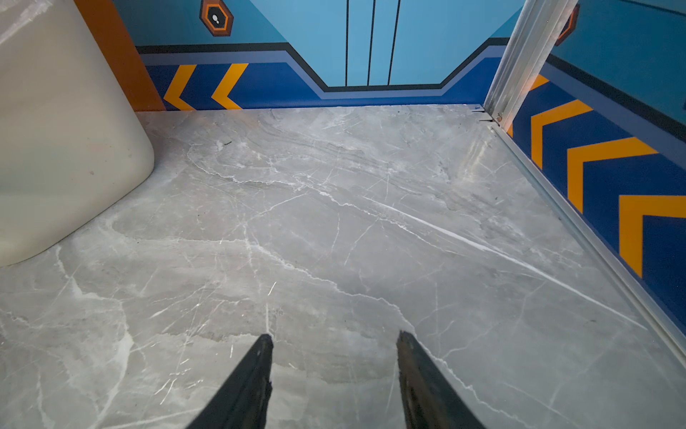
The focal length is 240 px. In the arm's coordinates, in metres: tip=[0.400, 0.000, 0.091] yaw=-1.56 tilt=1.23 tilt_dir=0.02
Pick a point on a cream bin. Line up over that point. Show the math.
Cream bin: pixel (55, 129)
Spot straight below the gripper: (334, 385)
Error right in the picture ≈ -0.225 m
Error up in the picture ≈ 0.150 m
Picture right, in the arm's axes = (cos(yaw), sin(yaw)) = (cos(-1.56), sin(-1.56)) = (0.011, -1.000)
Picture up, in the arm's axes = (-sin(yaw), cos(yaw)) = (1.000, 0.011)
Move = error right × picture right + error up × picture up = -0.225 × (0.011, -1.000) + 0.150 × (1.000, 0.011) = (0.148, 0.227) m
Goal = tip + move = (0.400, 0.000) + (0.148, 0.227) = (0.548, 0.227) m
Length of the move = √(0.148² + 0.227²) = 0.271 m
Lined up to begin with (within 0.02 m)? 0.271 ≥ 0.02, so no
